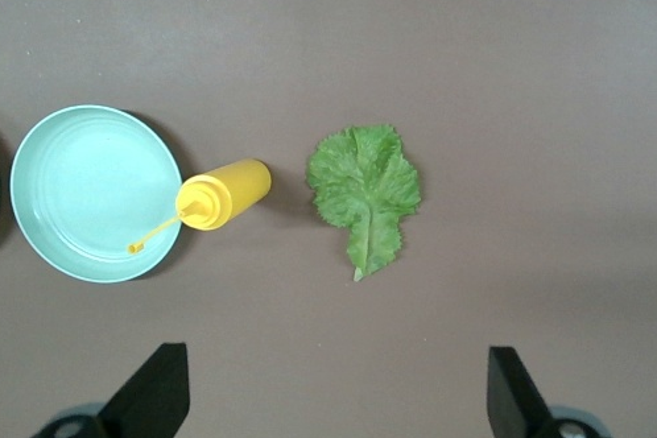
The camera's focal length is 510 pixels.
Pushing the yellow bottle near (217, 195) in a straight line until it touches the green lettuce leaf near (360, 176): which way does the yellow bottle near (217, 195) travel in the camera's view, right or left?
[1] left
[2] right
2
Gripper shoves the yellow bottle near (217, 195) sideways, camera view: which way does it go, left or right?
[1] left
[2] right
1
